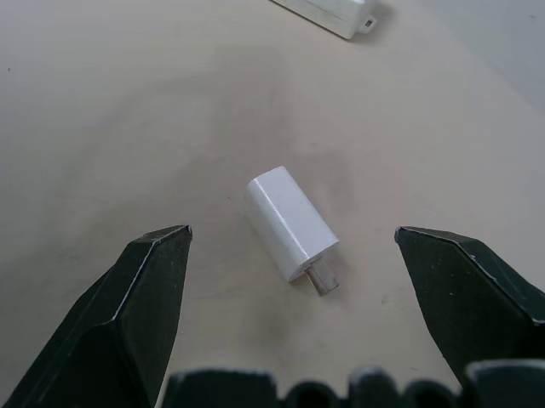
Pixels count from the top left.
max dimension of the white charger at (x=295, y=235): 3 in.
